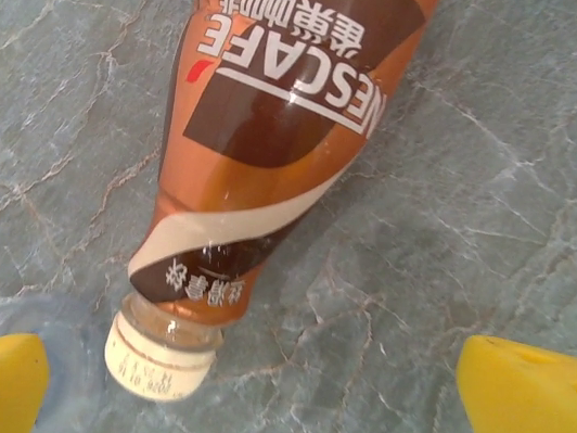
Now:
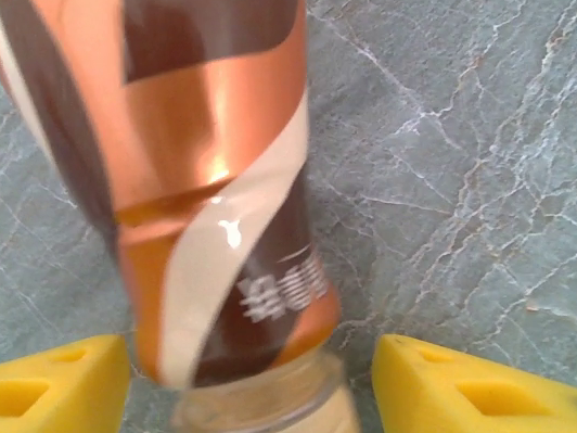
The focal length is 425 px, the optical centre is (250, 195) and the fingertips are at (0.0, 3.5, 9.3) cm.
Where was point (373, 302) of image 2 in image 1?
[478, 313]
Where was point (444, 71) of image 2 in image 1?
[536, 128]
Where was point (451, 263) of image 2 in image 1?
[546, 284]
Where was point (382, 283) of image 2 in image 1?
[485, 298]
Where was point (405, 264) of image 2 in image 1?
[505, 283]
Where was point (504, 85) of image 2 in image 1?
out of view
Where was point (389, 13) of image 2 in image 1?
[488, 84]
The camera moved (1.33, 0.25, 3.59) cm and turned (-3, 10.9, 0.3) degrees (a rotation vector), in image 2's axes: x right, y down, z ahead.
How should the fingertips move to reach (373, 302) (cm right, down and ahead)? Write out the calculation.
In image 1: (478, 313)
Lens distortion: small
With the camera's turn undone = (478, 313) rotated by (3, -10.9, -0.3) degrees = (381, 280)
Shift in y = 280 - 302 = -22 px
Pixels from centre = 280 - 195 = 85 px
Depth = (focal length * move down - pixels from centre * move ahead) / shift = (425 * 0.25 - 85 * 3.59) / (-22) = (106.25 - 305.15) / (-22) = -198.9 / (-22) = 9.0 cm
Right of the camera = (x - centre x) * depth / focal length = (373 - 250) * 9.0 / 425 = 2.6 cm
Down from the camera = (y - centre y) * depth / focal length = (302 - 195) * 9.0 / 425 = 2.3 cm
From the fingertips = (right, down, depth) - fingertips = (2.6, 2.3, 9.0) - (0.0, 3.5, 9.3) = (2.6, -1.2, -0.3) cm
If I closed now, would that point be between the fingertips? maybe
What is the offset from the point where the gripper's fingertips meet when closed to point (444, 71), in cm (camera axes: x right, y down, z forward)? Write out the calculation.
In image 1: (536, 128)
Lens distortion: small
With the camera's turn undone = (536, 128) rotated by (3, -10.9, -0.3) degrees = (432, 112)
Shift in y = 112 - 71 = 41 px
Pixels from centre = 112 - 195 = -83 px
Depth = (focal length * move down - pixels from centre * move ahead) / shift = (425 * 0.25 - (-83) * 3.59) / 41 = (106.25 - (-297.97)) / 41 = 404.22 / 41 = 9.9 cm
Right of the camera = (x - centre x) * depth / focal length = (444 - 250) * 9.9 / 425 = 4.5 cm
Down from the camera = (y - centre y) * depth / focal length = (71 - 195) * 9.9 / 425 = -2.9 cm
From the fingertips = (right, down, depth) - fingertips = (4.5, -2.9, 9.9) - (0.0, 3.5, 9.3) = (4.5, -6.4, 0.6) cm
If I closed now, would that point be between the fingertips? no
